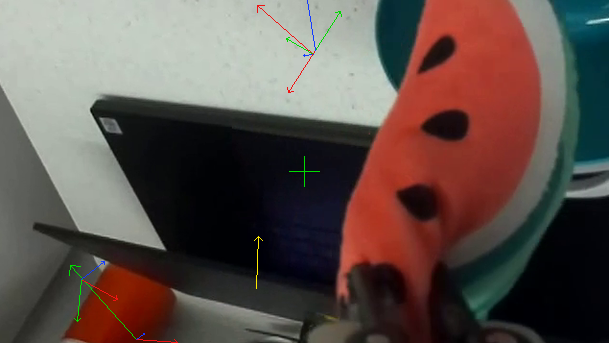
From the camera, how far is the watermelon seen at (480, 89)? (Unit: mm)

175 millimetres

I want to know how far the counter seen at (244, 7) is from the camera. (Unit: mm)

385 millimetres

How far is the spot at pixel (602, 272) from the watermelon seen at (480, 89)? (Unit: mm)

277 millimetres

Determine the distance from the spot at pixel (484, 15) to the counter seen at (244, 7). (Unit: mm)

222 millimetres

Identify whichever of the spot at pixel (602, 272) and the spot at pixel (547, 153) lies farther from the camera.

the spot at pixel (602, 272)

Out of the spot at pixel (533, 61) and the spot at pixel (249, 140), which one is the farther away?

the spot at pixel (249, 140)

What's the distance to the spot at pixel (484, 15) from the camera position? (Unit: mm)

183 millimetres

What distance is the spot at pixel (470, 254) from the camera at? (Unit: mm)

166 millimetres

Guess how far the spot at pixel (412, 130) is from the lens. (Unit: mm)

176 millimetres

